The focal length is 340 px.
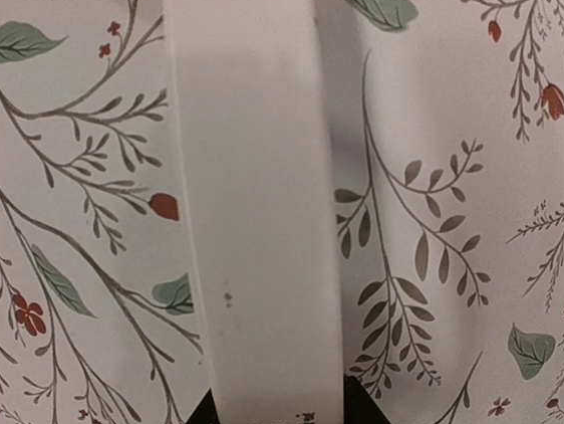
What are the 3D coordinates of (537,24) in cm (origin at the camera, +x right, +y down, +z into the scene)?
(8.2, -6.0, 7.7)

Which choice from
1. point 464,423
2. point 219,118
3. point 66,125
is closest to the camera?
point 219,118

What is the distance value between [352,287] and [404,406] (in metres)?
0.05

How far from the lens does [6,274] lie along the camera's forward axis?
0.288 feet

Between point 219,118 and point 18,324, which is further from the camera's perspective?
point 18,324

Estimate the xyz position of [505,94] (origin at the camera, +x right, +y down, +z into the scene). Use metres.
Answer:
(0.065, -0.034, 0.082)

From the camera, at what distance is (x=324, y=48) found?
0.259ft

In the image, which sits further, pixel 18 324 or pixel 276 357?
pixel 18 324

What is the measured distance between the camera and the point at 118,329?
0.09m

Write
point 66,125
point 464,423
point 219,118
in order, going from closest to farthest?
1. point 219,118
2. point 66,125
3. point 464,423

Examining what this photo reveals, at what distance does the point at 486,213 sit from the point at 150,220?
0.309 feet

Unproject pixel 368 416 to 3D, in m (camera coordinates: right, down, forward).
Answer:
(0.020, 0.047, 0.068)

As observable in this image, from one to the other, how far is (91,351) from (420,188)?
0.11m

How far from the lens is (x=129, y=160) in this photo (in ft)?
0.27

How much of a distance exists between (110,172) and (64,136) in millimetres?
19

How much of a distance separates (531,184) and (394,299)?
2.22 inches

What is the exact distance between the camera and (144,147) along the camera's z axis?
8.2 centimetres

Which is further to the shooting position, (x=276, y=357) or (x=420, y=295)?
(x=420, y=295)

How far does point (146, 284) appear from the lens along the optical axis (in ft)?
0.29

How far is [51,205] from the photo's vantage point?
84mm

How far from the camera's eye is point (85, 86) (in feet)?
0.26

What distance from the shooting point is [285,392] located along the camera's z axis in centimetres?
6.3

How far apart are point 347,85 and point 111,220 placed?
0.234 ft
